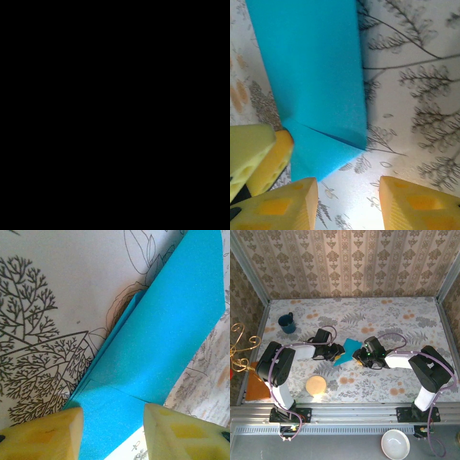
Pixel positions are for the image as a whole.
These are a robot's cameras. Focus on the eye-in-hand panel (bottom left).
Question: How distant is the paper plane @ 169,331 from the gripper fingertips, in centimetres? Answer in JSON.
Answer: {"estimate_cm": 5.7}

